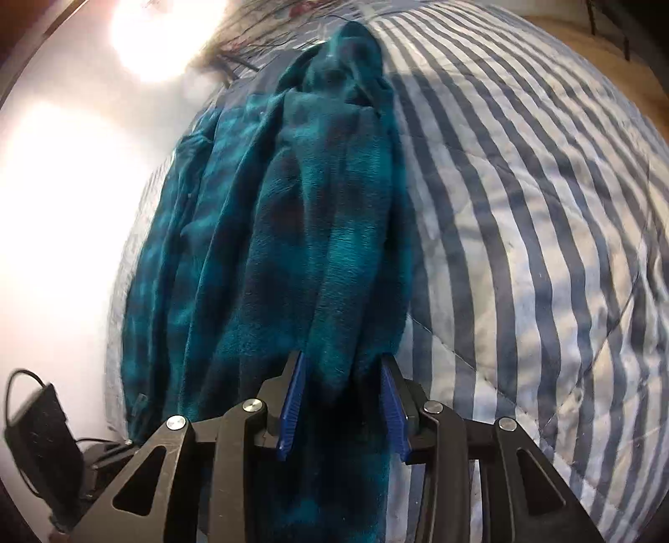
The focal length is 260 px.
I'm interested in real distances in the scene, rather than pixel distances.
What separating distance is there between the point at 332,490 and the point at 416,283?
4.55 inches

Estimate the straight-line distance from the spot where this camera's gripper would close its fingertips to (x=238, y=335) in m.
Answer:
0.063

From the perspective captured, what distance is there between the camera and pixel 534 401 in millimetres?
77

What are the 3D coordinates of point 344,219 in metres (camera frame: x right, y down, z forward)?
(0.005, -0.037, 0.127)

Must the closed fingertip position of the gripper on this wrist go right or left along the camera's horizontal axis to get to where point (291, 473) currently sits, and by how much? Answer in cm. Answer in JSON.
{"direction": "left", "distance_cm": 2.3}

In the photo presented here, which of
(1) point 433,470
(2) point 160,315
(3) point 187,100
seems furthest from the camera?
(3) point 187,100

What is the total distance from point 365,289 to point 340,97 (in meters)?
0.161

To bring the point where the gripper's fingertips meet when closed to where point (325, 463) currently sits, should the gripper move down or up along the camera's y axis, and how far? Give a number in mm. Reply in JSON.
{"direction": "down", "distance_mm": 50}

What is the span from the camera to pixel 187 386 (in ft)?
0.518

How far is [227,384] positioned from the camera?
14.5cm

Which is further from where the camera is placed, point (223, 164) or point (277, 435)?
point (223, 164)

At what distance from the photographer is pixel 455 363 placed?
10.2 cm

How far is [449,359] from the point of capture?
0.104 meters

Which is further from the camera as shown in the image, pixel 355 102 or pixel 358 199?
pixel 355 102

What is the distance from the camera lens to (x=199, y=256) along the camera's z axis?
0.217 m

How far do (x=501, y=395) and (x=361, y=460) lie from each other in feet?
0.235

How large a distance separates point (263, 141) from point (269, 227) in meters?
0.104

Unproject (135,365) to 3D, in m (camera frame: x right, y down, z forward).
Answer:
(-0.239, 0.087, 0.235)

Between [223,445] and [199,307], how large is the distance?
0.124 m

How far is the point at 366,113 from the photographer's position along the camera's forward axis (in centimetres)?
14.6

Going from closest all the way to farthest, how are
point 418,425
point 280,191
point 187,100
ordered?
point 418,425
point 280,191
point 187,100

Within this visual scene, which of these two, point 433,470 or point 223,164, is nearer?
point 433,470

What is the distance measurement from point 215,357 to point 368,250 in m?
0.117

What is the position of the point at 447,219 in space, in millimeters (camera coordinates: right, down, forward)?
(58, -37, 120)

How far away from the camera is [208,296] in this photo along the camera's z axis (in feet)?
0.526

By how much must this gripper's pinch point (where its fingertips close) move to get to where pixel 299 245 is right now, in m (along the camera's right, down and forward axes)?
(-0.020, -0.062, 0.008)

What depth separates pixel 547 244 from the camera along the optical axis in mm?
88
